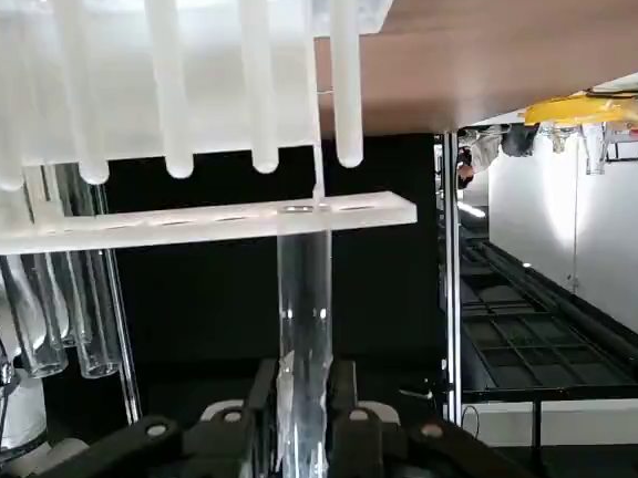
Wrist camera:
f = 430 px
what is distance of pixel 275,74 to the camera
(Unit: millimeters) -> 177
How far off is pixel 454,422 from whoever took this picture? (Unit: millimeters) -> 1445
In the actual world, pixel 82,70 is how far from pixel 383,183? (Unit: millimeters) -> 1264
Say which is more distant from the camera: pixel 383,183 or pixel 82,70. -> pixel 383,183
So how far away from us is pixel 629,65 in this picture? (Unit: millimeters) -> 404
